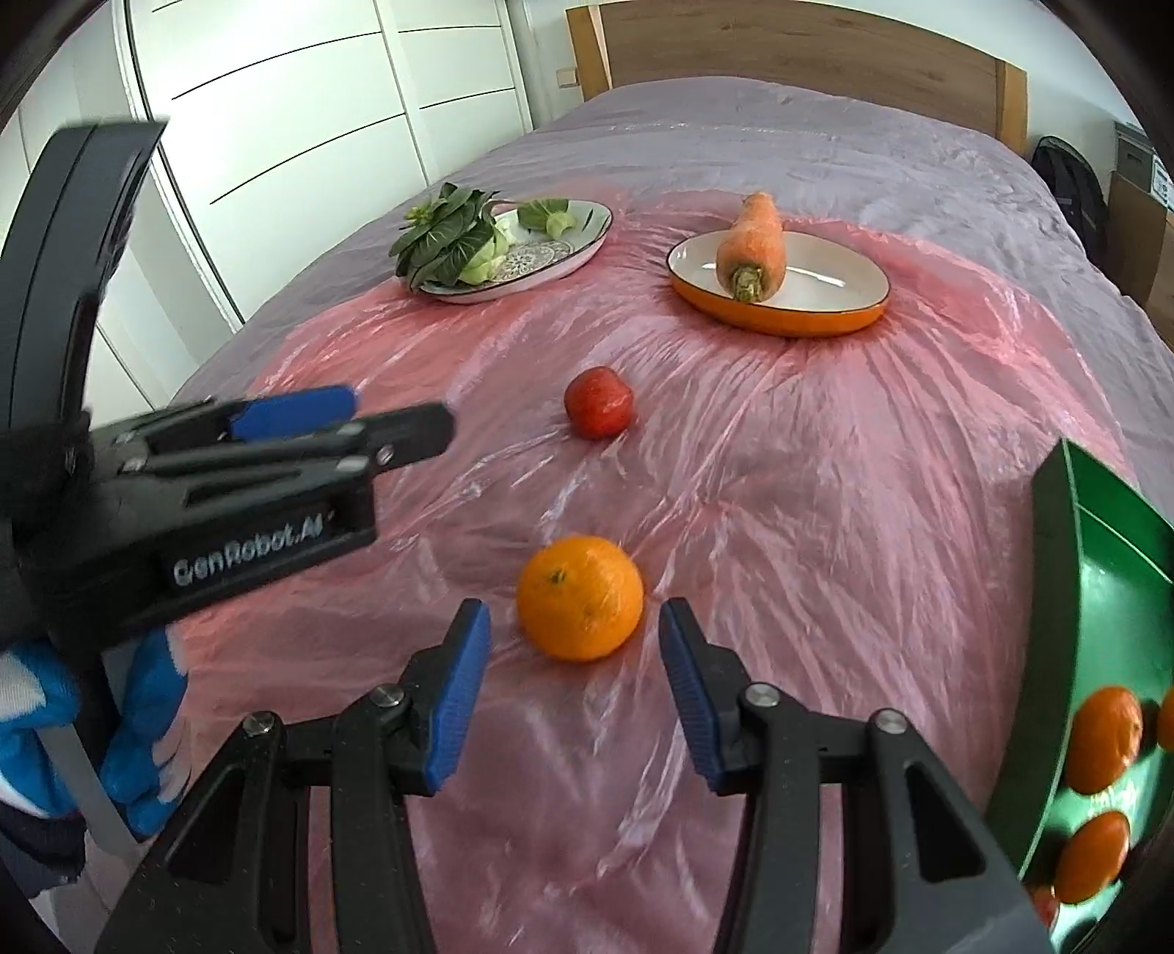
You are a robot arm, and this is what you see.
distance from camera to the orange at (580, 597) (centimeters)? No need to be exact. 14 cm
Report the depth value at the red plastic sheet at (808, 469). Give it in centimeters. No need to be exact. 17 cm
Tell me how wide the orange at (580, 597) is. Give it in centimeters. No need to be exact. 4 cm
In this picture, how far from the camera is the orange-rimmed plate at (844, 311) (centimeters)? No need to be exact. 22 cm
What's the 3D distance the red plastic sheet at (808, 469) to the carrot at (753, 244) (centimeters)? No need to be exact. 17 cm
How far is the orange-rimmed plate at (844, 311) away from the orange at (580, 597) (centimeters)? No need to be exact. 23 cm
